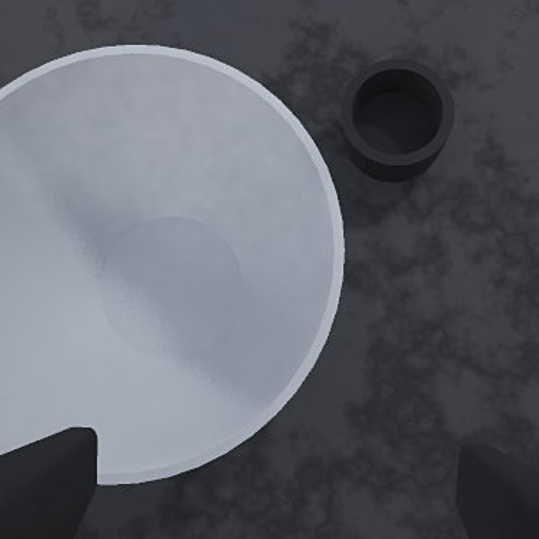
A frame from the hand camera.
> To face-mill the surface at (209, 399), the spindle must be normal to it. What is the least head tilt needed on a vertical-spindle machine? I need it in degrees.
50
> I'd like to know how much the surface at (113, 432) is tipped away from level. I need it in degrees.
61
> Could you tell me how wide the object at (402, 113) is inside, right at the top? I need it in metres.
0.040
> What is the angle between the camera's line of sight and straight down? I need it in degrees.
12
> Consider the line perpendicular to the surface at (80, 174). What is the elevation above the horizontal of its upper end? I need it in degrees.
36
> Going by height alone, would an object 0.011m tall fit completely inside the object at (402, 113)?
yes
